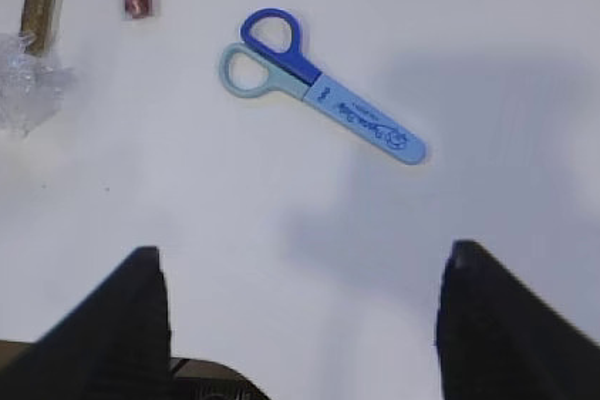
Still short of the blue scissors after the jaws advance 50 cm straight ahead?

No.

